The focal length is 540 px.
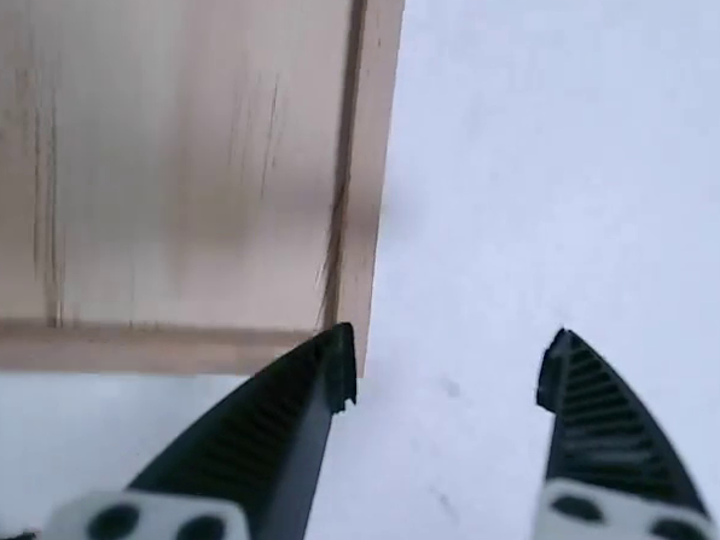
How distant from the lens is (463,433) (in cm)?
19.0

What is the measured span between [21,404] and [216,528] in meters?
0.123

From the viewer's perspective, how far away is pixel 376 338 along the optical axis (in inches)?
6.93

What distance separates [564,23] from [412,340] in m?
0.106

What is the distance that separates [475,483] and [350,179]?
11.9 centimetres

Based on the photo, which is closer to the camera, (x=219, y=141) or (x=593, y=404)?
(x=593, y=404)

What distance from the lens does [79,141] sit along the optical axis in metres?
0.148

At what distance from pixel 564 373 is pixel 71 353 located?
138 mm

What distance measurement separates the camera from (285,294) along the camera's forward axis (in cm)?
16.8

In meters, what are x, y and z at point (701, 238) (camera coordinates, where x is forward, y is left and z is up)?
(0.181, -0.116, 0.011)

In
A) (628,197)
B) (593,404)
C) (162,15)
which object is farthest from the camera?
(628,197)

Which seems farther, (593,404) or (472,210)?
(472,210)

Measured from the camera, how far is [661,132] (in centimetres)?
16.8

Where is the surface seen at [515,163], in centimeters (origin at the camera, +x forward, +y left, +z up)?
(16.5, -4.8, 3.3)

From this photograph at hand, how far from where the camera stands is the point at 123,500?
0.254ft

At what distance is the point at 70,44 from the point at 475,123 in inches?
4.34

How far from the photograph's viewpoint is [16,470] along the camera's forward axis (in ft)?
0.566

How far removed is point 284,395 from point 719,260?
0.162m

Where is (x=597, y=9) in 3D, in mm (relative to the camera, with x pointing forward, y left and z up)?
(155, -69, 76)

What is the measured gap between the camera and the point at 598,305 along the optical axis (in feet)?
0.601

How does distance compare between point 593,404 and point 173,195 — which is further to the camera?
point 173,195

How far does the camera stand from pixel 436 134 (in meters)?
0.160

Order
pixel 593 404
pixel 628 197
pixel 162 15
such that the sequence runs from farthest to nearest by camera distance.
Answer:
pixel 628 197 → pixel 162 15 → pixel 593 404
